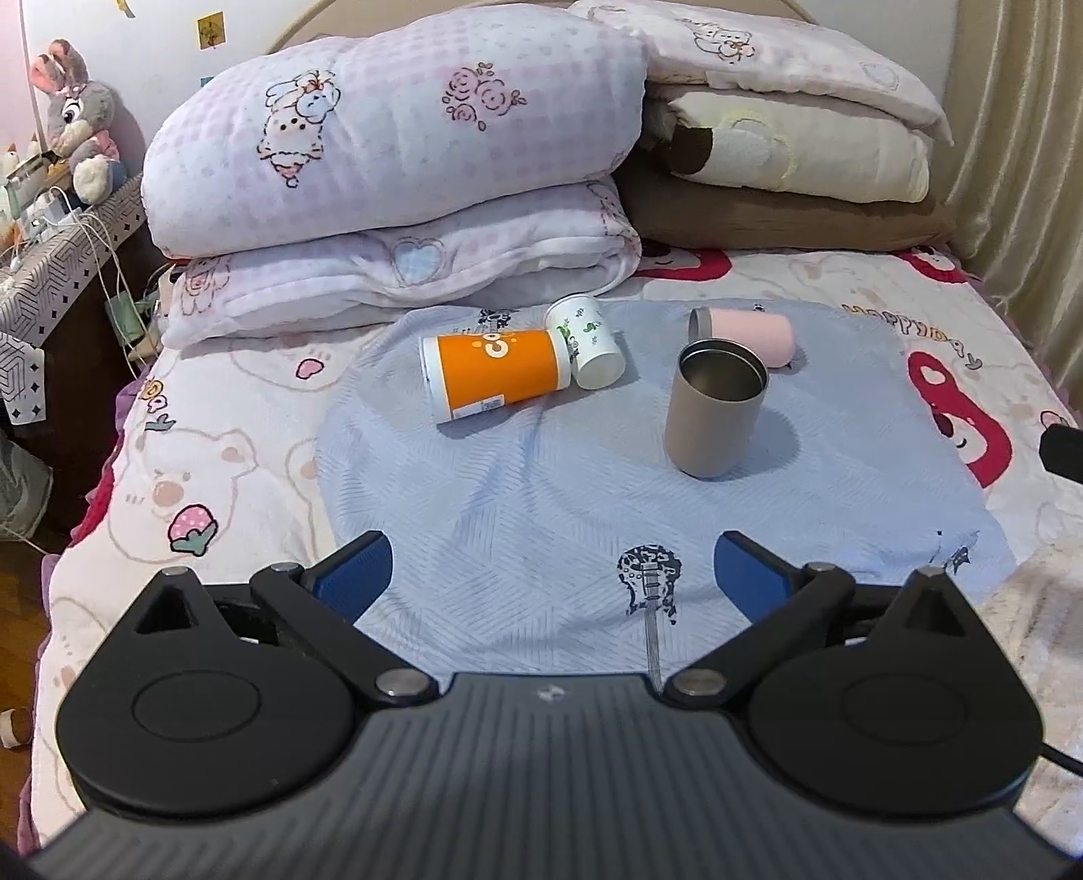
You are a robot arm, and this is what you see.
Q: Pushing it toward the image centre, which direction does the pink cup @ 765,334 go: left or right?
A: left
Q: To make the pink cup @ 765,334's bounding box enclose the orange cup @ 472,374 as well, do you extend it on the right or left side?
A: left
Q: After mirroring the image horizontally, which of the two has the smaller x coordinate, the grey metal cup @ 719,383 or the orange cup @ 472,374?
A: the grey metal cup
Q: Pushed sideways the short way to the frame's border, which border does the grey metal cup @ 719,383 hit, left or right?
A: right
